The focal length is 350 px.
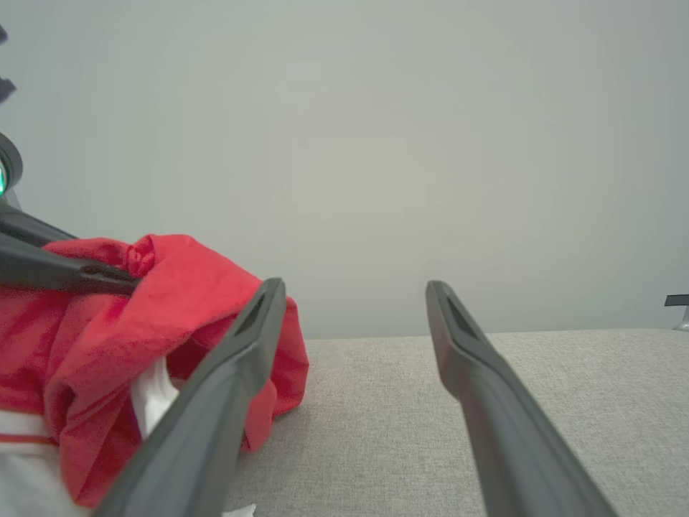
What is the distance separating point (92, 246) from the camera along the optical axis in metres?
0.161

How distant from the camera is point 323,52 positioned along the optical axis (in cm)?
47.8

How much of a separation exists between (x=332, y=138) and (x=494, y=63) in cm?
23.8

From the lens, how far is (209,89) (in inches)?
20.44

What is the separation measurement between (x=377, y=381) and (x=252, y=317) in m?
0.265

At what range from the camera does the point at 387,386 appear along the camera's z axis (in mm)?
322

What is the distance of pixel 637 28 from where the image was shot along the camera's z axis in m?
0.414

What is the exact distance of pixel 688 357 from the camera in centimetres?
32.6

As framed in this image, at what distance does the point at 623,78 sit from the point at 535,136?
0.121 meters

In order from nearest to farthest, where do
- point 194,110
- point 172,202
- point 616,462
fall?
point 616,462, point 194,110, point 172,202

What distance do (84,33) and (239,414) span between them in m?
0.686

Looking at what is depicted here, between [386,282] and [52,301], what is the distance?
489 mm

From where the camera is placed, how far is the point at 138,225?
63.0 centimetres

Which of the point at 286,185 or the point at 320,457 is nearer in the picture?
the point at 320,457

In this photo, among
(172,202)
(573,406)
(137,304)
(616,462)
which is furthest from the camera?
(172,202)

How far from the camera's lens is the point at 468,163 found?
0.509 m

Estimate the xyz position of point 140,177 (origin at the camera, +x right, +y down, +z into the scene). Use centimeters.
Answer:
(-34.9, -13.8, 59.2)

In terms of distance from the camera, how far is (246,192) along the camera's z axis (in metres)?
0.575

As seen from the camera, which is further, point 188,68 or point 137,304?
point 188,68

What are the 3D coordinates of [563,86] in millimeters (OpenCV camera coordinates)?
(287, -225, 452)

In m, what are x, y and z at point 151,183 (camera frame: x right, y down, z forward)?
(-0.331, -0.128, 0.594)
